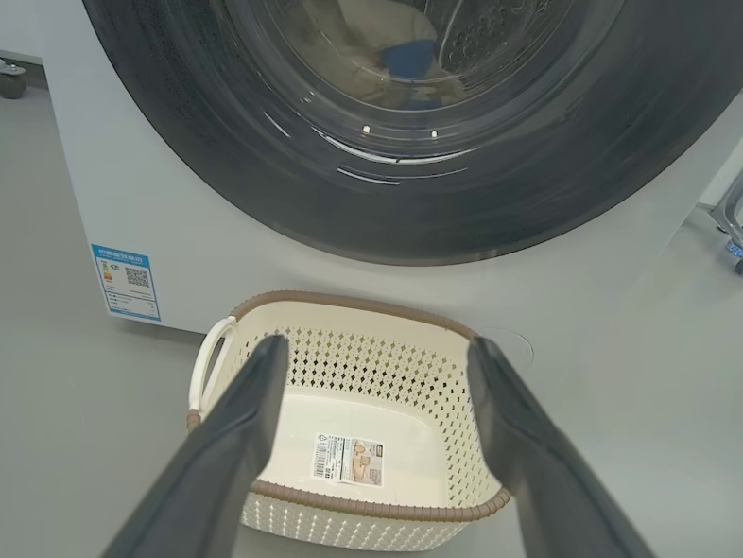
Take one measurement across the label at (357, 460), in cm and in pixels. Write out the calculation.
Actual size ~ 7.7 cm
Opposite edges: (314, 455), (382, 464)
Apparent size = sqrt((382 - 314)**2 + (464 - 455)**2) = 69 px
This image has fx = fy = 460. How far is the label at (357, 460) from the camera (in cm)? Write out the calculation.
Depth = focal length * actual size / apparent size = 460 * 7.7 / 69 = 51.3 cm
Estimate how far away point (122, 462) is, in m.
0.477
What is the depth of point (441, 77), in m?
0.479
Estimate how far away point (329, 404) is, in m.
0.566
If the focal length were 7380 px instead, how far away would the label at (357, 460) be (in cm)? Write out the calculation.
Depth = focal length * actual size / apparent size = 7380 * 7.7 / 69 = 823.6 cm
